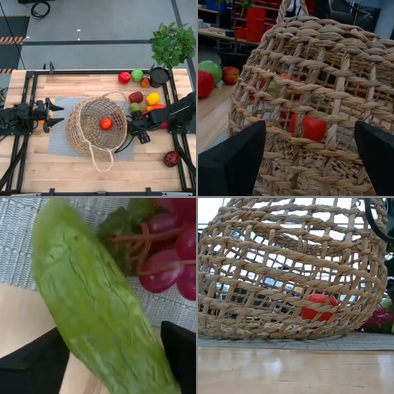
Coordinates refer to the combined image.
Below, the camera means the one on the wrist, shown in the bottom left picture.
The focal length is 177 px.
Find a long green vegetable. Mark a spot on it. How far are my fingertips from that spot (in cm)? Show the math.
Where the fingertips would meet: pixel (119, 327), depth ≈ 10.9 cm
Long green vegetable: pixel (92, 312), depth ≈ 7.3 cm
Forward = object depth - fingertip depth = 7.3 - 10.9 = -3.6 cm
Right of the fingertips ≈ -1.5 cm
Down from the fingertips ≈ -1.2 cm
Straight-line distance = sqrt(forward^2 + right^2 + down^2) = sqrt((-3.6)^2 + (-1.5)^2 + (-1.2)^2) = 4.1 cm
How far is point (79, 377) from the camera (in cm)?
11.7
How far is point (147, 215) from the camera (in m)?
0.09
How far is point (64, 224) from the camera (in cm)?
7.2
